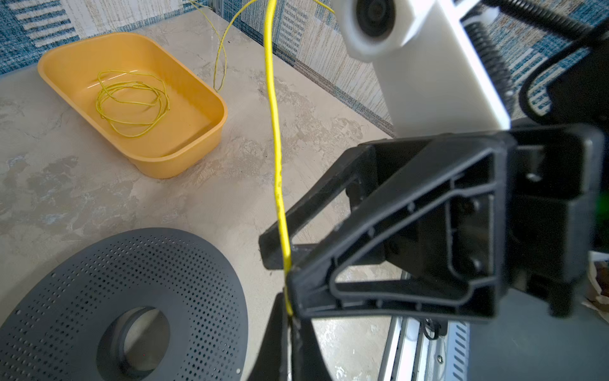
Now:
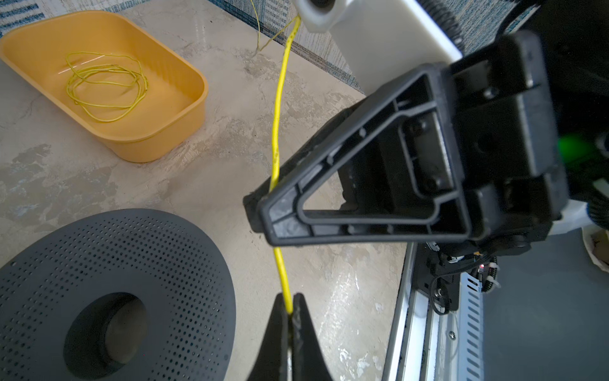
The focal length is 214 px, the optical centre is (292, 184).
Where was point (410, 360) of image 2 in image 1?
[400, 379]
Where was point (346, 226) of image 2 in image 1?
moved
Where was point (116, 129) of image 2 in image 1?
[138, 144]
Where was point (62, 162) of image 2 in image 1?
[88, 174]
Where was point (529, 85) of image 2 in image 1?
moved
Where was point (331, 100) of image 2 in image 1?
[337, 125]
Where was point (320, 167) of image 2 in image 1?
moved
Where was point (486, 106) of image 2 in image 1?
moved
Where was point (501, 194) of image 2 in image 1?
moved
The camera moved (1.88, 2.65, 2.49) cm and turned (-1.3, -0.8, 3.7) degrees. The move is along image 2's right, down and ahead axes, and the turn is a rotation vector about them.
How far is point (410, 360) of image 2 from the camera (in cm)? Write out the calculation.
In image 1: (400, 379)
Lens distortion: small, but non-square pixels can throw off triangulation
Estimated depth ≈ 27.4 cm
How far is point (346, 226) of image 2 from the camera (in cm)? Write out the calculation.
In image 1: it moved, so can't triangulate
Estimated depth ≈ 8.4 cm
